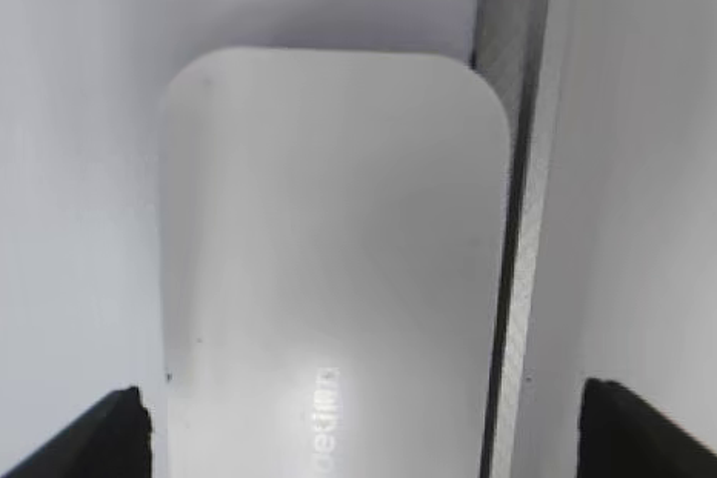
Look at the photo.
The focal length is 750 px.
* **range to the eraser from gripper tips:** 0.027 meters.
